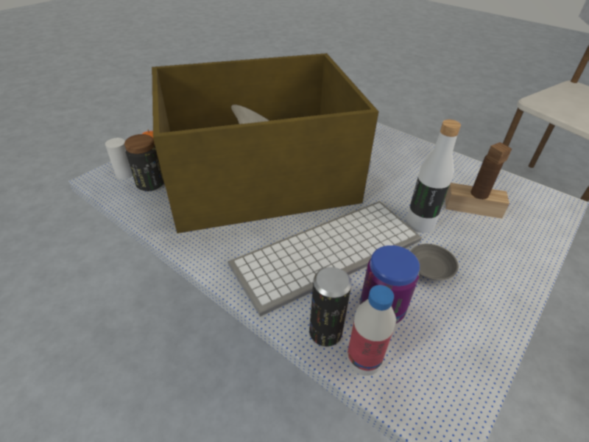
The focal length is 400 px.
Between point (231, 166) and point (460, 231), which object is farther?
point (460, 231)

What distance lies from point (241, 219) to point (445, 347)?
44.3 centimetres

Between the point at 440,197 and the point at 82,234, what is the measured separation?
1.482 m

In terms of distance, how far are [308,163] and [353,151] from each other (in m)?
0.093

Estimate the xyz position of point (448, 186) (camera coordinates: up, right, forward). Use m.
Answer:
(0.064, 0.287, 0.746)

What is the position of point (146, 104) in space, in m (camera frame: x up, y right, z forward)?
(0.737, -0.938, 2.536)

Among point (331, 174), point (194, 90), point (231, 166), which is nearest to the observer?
point (231, 166)

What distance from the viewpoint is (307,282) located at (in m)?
0.693

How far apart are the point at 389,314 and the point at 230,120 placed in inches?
26.07

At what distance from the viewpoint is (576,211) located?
87.8 centimetres

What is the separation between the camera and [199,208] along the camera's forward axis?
0.771 metres

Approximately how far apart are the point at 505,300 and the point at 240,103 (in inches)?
27.75

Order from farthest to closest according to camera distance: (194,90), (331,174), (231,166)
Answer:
(194,90) > (331,174) > (231,166)

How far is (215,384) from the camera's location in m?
1.208

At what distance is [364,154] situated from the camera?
31.15 inches

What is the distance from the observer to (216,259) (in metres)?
0.750

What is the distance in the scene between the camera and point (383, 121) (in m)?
2.438

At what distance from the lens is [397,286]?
0.586 meters

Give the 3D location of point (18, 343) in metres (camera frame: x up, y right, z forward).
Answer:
(-0.398, -0.895, 1.295)

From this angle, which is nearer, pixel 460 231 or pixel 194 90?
pixel 460 231

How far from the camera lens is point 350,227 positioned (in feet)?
2.616

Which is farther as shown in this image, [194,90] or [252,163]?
[194,90]

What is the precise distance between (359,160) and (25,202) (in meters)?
1.692
